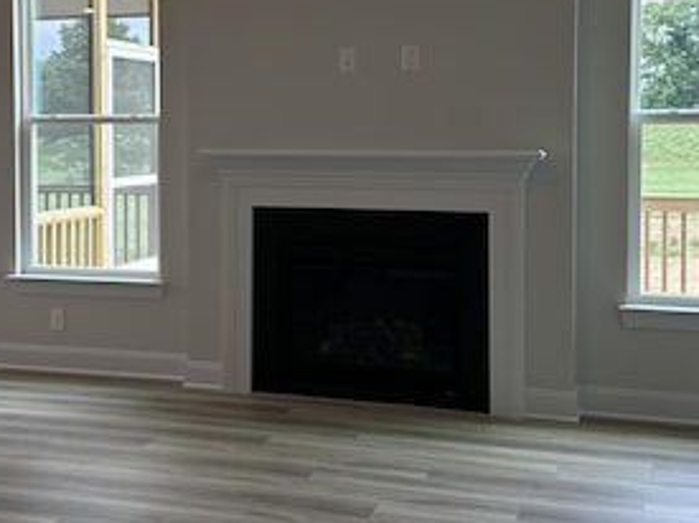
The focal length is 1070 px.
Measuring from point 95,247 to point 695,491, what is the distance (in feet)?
10.8

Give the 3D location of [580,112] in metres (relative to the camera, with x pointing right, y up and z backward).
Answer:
(1.06, 0.69, -4.99)

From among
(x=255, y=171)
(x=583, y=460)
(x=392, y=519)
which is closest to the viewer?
(x=392, y=519)

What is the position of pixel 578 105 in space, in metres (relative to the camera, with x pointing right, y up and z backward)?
(1.04, 0.73, -4.98)

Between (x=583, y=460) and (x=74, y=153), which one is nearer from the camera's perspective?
(x=583, y=460)

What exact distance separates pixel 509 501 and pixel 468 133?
183cm

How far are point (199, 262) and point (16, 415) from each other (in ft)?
3.90

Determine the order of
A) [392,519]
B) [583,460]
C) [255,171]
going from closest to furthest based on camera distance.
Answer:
[392,519]
[583,460]
[255,171]

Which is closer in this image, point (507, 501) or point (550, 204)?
point (507, 501)

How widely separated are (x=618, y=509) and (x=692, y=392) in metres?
1.32

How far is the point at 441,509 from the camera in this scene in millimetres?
3827

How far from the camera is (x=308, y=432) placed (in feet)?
15.6

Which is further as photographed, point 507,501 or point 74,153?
point 74,153

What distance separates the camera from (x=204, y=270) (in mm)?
5464

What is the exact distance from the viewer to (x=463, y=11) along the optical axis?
497 centimetres

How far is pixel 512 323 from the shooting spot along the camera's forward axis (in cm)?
507

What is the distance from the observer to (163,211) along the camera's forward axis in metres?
5.59

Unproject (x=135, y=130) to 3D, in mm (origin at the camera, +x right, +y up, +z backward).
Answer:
(-1163, 712, -5677)

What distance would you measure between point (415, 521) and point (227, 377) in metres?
1.97

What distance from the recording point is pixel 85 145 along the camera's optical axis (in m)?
5.75

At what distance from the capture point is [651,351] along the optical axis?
5.07 m

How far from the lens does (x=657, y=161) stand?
16.5 ft

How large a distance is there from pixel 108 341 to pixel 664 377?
2818 millimetres
